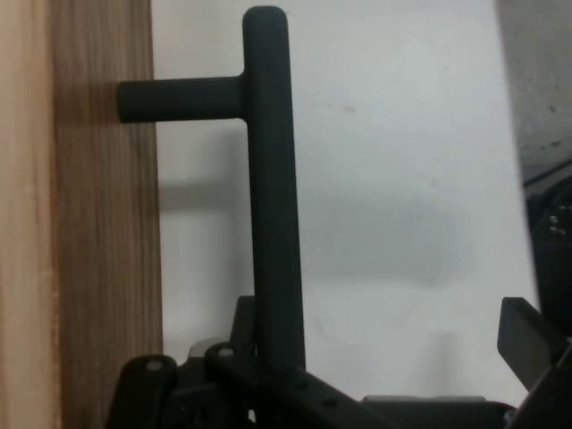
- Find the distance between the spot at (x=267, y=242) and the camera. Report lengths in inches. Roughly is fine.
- 5 in
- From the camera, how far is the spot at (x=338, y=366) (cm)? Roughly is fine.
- 24 cm
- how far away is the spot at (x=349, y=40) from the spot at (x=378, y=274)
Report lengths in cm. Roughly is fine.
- 11 cm
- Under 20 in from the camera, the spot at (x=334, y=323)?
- Yes
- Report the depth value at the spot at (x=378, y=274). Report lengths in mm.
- 247 mm
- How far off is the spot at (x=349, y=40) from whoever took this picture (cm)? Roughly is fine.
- 26 cm
